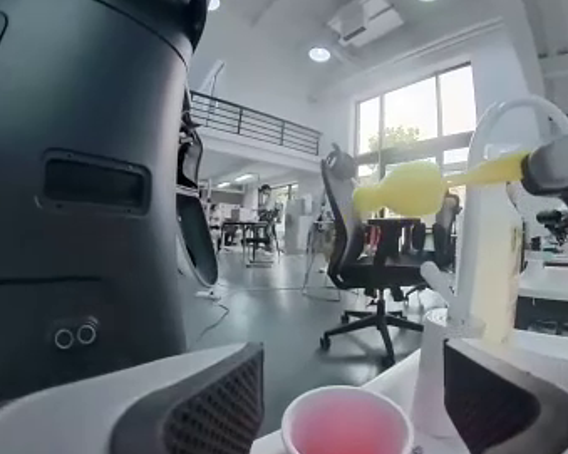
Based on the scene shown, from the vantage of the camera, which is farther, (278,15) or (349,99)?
(349,99)

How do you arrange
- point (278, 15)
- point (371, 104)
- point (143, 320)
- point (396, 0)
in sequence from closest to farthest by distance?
point (143, 320) → point (396, 0) → point (278, 15) → point (371, 104)

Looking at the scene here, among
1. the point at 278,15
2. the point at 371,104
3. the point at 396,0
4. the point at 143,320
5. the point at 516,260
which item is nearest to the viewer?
the point at 516,260

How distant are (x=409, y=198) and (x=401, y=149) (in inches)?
225.50

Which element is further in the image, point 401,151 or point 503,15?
point 401,151

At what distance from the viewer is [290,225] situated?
16.462ft

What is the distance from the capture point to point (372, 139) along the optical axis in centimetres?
561.1

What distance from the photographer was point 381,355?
1.179 metres

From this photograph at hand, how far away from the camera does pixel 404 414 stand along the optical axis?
0.394 ft

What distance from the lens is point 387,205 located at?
14.0cm

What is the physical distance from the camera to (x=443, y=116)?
4161 millimetres

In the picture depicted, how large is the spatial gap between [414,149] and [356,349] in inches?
188.58

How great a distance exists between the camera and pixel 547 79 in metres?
1.571

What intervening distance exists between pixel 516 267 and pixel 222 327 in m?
1.773

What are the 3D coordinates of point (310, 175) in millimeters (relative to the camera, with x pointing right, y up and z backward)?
(656, 1330, -6372)

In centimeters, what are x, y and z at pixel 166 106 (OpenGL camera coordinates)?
(-17.0, 16.5, -33.6)

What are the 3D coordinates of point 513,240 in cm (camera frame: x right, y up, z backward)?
(26.3, -1.8, -21.7)

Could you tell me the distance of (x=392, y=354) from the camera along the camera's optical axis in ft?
3.748

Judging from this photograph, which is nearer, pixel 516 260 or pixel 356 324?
pixel 516 260

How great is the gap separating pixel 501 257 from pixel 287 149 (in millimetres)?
6208

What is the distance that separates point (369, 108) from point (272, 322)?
226.99 inches

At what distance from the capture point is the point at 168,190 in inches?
14.15

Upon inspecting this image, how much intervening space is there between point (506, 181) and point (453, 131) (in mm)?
5324
